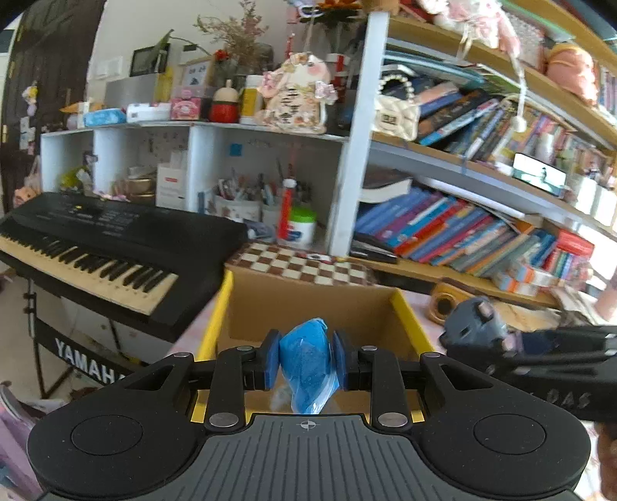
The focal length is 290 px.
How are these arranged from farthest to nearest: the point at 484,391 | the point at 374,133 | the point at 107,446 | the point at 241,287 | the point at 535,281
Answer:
1. the point at 535,281
2. the point at 374,133
3. the point at 241,287
4. the point at 484,391
5. the point at 107,446

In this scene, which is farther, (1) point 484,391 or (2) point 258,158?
(2) point 258,158

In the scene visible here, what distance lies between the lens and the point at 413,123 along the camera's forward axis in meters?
0.529

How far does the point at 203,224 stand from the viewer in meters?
0.647

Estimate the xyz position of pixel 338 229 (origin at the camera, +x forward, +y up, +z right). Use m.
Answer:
(0.628, 0.080, 0.063)

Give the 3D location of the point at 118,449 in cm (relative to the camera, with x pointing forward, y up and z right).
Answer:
(4.2, -3.9, -4.1)

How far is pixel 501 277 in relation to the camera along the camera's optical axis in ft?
2.172

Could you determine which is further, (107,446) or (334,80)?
(334,80)

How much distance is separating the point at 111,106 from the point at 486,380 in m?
1.260

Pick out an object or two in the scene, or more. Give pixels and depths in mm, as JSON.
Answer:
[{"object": "black Yamaha keyboard", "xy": [100, 247], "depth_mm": 528}, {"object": "checkered board", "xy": [301, 264], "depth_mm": 584}]

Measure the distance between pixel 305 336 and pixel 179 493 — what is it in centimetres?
9.9

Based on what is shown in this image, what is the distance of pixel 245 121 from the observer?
60.8cm

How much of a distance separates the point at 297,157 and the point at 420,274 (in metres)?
0.500

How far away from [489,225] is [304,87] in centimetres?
56.7

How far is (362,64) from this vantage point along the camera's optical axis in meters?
0.473

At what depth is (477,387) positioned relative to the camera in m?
0.071

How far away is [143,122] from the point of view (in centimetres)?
64.9

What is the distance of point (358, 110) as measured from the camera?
1.681 feet
